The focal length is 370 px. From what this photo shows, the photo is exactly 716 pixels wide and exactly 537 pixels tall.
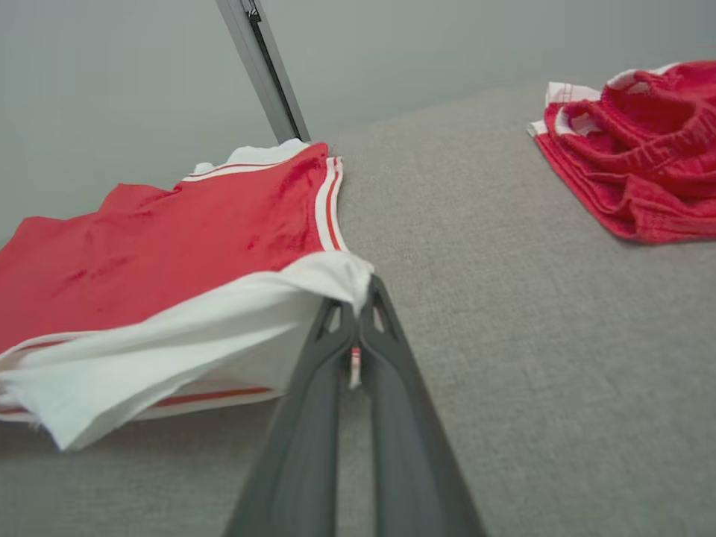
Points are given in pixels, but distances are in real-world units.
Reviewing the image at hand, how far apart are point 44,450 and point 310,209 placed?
8.21 inches

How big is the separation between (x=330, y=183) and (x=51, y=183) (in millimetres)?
809

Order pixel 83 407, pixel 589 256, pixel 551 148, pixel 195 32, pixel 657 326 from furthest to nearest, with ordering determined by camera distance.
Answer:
pixel 195 32, pixel 551 148, pixel 589 256, pixel 657 326, pixel 83 407

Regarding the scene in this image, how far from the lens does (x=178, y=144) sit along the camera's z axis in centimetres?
71.6

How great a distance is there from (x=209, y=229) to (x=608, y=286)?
0.884 feet

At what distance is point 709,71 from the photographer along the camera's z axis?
0.22 metres

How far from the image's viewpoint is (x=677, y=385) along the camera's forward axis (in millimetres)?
137

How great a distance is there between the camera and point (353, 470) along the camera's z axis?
0.477 feet

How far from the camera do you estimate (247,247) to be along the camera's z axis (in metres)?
0.26

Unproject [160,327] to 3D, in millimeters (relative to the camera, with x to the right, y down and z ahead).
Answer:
(-60, 18, 111)

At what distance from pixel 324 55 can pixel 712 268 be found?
0.64 meters

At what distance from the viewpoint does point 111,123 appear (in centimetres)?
68.9

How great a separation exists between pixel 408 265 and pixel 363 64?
55.7 cm

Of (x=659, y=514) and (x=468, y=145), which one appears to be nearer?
(x=659, y=514)

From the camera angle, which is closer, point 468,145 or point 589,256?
point 589,256

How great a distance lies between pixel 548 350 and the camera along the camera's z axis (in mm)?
159

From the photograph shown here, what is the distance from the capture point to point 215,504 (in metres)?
0.15

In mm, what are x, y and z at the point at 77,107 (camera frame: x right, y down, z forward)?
(-530, -304, 669)

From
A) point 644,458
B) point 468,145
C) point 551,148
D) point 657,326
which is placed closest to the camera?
point 644,458

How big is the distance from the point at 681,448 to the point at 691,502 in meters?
0.02

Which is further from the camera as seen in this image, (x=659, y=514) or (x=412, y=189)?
(x=412, y=189)

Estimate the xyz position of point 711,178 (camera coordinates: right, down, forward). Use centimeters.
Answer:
(17.5, -4.5, 17.3)

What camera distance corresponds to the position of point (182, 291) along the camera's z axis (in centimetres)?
24.0
